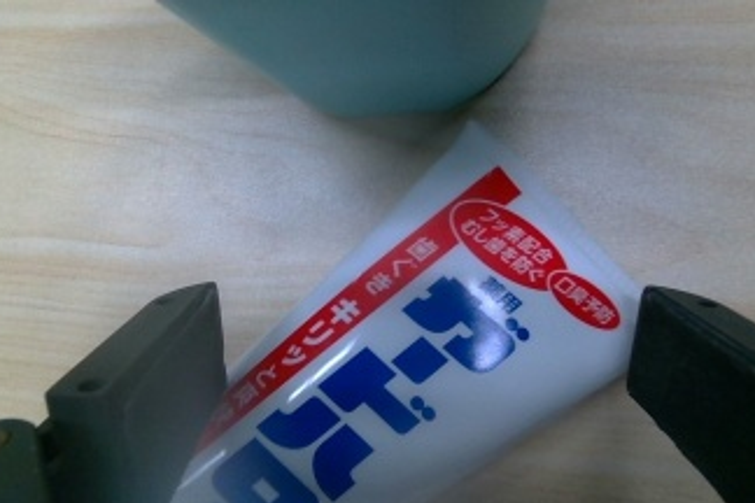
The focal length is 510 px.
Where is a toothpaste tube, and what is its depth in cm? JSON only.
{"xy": [462, 331], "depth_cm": 9.7}
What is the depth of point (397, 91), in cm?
10.3
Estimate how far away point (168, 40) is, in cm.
13.6
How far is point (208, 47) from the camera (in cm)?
13.3
